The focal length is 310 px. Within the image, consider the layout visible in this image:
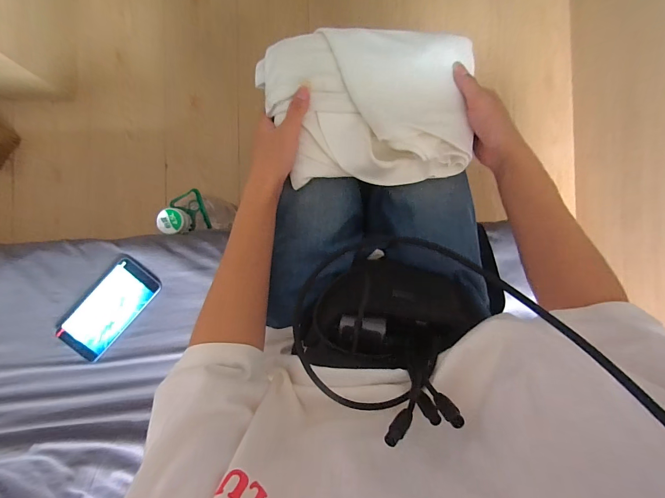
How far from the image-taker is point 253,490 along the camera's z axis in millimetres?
207

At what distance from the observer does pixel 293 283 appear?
1.246ft

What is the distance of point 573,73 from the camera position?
0.931 m

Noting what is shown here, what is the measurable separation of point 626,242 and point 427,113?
799 mm

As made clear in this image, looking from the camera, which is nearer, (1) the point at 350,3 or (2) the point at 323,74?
(2) the point at 323,74

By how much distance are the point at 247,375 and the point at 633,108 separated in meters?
1.074

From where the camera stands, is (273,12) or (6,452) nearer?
(6,452)

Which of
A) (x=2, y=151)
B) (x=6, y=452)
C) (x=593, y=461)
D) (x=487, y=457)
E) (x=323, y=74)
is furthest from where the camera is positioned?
(x=2, y=151)

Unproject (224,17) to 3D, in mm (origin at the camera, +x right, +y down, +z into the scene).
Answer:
(-303, -649, 873)

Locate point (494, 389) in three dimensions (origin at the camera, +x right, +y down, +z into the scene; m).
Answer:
(0.126, 0.110, 0.242)

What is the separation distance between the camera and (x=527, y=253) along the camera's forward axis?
370 mm

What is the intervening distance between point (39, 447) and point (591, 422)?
0.722 metres

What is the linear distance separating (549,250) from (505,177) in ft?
0.319

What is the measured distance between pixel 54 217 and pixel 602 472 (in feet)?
3.779

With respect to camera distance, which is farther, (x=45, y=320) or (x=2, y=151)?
(x=2, y=151)

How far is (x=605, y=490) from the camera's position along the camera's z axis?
0.510 feet

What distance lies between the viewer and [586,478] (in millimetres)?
163

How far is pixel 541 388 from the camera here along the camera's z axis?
8.72 inches

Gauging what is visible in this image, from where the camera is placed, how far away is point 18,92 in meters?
0.832

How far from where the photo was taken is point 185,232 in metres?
0.580

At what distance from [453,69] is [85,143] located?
3.139 ft

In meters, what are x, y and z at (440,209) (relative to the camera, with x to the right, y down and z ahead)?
(0.136, -0.050, 0.392)

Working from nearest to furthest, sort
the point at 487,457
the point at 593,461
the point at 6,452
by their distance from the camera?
1. the point at 593,461
2. the point at 487,457
3. the point at 6,452
